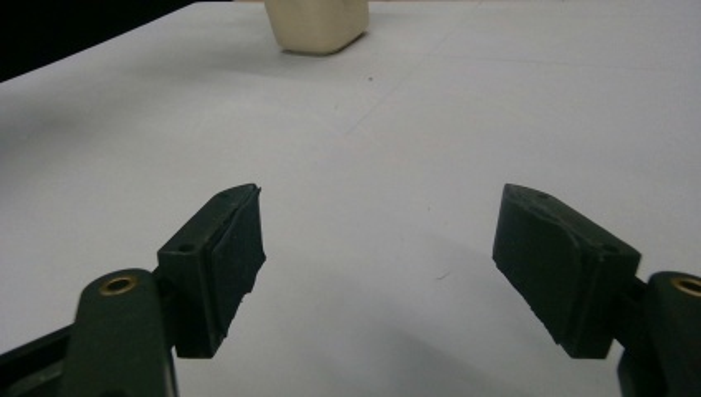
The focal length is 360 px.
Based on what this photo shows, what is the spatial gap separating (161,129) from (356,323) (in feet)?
0.775

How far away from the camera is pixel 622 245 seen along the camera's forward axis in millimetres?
69

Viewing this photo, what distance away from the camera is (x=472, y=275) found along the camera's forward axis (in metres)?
0.144

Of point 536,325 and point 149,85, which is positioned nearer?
point 536,325

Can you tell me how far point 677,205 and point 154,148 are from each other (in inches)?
12.15

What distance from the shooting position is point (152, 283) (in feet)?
0.212

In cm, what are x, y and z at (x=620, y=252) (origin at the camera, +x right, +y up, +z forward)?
(5.1, -1.0, 6.6)

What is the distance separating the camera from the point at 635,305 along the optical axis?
65 mm

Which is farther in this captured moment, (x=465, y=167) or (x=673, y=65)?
(x=673, y=65)

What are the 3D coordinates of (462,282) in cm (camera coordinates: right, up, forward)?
(4.5, -3.3, 14.3)

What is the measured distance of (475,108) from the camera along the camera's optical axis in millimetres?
233

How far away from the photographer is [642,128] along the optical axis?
0.192 m

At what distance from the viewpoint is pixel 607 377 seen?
110 millimetres

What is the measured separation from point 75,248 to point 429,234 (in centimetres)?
19.0

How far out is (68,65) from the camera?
469 mm

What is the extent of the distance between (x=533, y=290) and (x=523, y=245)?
0.42 inches

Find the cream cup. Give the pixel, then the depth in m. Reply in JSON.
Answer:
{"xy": [318, 25], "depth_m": 0.318}

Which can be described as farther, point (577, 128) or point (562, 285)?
point (577, 128)
